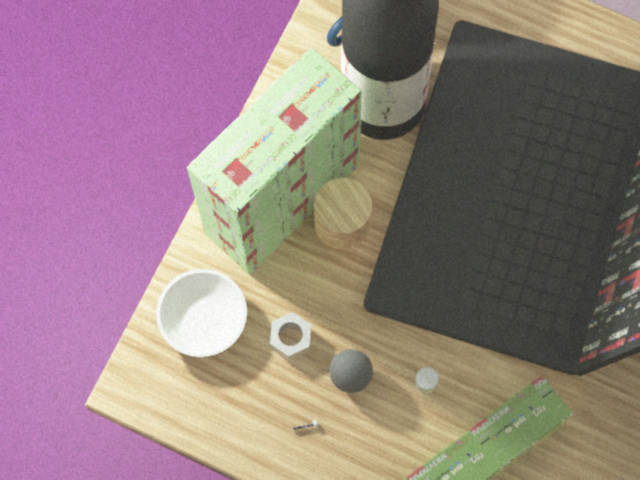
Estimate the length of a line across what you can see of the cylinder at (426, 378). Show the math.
Real size ≈ 2.5 cm
Edge pixels: (426, 367), (426, 393)
Apparent size = 393 - 367 = 26 px
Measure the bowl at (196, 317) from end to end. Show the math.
Real size ≈ 8.7 cm
Edge pixels: (170, 344), (232, 282)
Apparent size = √((232 - 170)² + (344 - 282)²) = 88 px
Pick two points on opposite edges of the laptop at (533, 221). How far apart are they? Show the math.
Real size ≈ 32.9 cm
Edge pixels: (494, 350), (585, 56)
Apparent size = √((585 - 494)² + (350 - 56)²) = 308 px
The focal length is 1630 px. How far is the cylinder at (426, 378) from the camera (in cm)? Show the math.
Depth = focal length × real size / apparent size = 1630 × 2.5 / 26 = 156.7 cm
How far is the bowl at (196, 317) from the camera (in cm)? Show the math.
Depth = focal length × real size / apparent size = 1630 × 8.7 / 88 = 161.1 cm
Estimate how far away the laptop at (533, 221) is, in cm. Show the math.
Depth = focal length × real size / apparent size = 1630 × 32.9 / 308 = 174.1 cm
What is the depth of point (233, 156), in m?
1.467
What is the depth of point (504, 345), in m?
1.609
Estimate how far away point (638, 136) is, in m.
1.672
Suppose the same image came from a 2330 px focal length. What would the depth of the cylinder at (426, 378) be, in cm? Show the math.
Depth = focal length × real size / apparent size = 2330 × 2.5 / 26 = 224.0 cm
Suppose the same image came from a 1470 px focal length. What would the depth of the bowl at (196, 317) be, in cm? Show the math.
Depth = focal length × real size / apparent size = 1470 × 8.7 / 88 = 145.3 cm
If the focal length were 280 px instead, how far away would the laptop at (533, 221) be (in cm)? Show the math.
Depth = focal length × real size / apparent size = 280 × 32.9 / 308 = 29.9 cm
